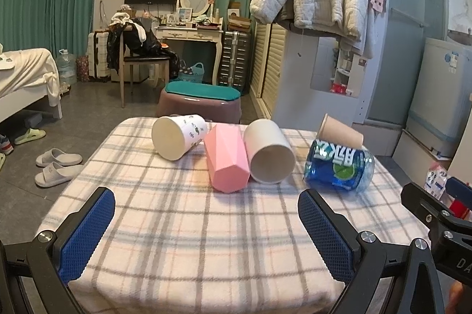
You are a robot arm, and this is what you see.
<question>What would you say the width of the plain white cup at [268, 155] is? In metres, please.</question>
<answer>To grasp the plain white cup at [268, 155], the gripper must open about 0.06 metres.</answer>
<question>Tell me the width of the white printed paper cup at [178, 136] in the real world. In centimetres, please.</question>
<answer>The span of the white printed paper cup at [178, 136] from edge to edge is 6 centimetres.</answer>
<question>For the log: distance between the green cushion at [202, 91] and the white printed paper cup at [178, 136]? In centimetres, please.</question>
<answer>The estimated distance from the white printed paper cup at [178, 136] to the green cushion at [202, 91] is 56 centimetres.</answer>
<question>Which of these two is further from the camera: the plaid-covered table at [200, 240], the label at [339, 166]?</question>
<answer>Comparing how far the plaid-covered table at [200, 240] and the label at [339, 166] are from the camera, the farther is the label.</answer>
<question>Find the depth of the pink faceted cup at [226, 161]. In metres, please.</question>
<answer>The pink faceted cup at [226, 161] is at a depth of 0.28 metres.</answer>
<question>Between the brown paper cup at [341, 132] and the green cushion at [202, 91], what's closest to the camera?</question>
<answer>In this photo, of the brown paper cup at [341, 132] and the green cushion at [202, 91], the one closer to the camera is the brown paper cup.</answer>
